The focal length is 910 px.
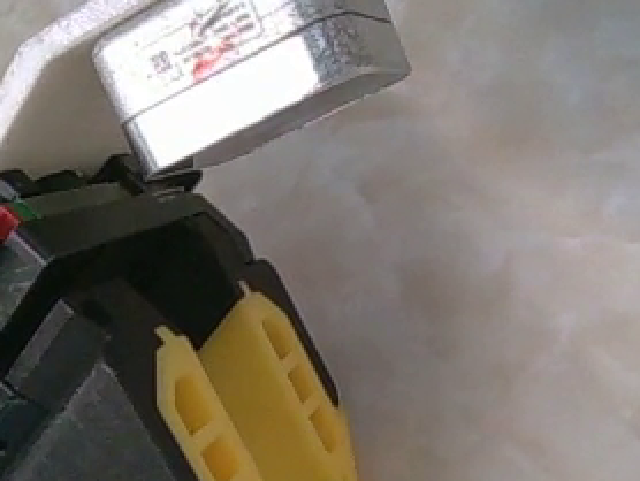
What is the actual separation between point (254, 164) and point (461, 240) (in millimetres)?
84

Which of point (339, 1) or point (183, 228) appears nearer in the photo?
point (339, 1)

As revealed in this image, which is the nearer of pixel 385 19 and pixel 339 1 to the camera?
pixel 339 1

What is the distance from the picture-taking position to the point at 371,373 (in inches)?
8.98

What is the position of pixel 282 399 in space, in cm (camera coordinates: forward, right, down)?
(19.2, -0.8, 3.4)

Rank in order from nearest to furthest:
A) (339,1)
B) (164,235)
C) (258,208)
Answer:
(339,1) → (164,235) → (258,208)

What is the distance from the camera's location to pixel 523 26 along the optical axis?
0.27 m

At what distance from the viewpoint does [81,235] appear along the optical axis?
0.16 meters

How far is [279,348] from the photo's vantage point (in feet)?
0.67

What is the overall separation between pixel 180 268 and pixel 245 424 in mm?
37

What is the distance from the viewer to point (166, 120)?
14.3 centimetres

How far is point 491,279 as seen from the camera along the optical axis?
0.23m

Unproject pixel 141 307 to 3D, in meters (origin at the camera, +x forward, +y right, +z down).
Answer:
(0.162, -0.032, 0.012)

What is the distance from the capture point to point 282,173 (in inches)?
11.24

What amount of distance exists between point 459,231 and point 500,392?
49mm

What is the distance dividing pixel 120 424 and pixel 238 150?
5.0cm

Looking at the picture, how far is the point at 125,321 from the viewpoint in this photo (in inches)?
6.11

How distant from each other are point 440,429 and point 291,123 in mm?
93

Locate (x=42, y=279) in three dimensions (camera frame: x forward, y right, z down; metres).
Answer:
(0.148, -0.046, 0.007)

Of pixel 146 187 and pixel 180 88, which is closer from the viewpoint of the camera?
pixel 180 88

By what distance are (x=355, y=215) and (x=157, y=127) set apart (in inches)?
4.80

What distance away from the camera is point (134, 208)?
7.17 inches

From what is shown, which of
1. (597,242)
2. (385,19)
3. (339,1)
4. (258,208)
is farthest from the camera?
(258,208)
